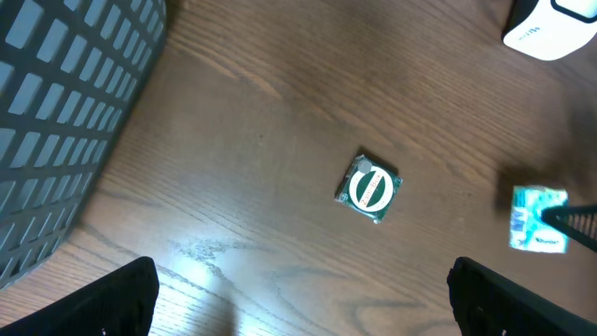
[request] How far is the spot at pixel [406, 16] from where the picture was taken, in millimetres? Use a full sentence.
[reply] The camera sees the spot at pixel [406, 16] at a depth of 411 mm.
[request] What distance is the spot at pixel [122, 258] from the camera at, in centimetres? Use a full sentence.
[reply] The spot at pixel [122, 258] sits 36.5 cm from the camera.
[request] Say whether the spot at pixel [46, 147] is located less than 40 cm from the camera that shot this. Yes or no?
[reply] yes
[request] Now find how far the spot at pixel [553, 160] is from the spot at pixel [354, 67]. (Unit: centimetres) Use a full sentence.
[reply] The direct distance between the spot at pixel [354, 67] and the spot at pixel [553, 160] works out to 32.2 cm.
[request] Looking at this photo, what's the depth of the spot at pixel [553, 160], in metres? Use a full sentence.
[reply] The camera is separated from the spot at pixel [553, 160] by 0.434 m.
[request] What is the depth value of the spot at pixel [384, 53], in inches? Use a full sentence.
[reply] The spot at pixel [384, 53] lies at roughly 16.0 in from the camera.
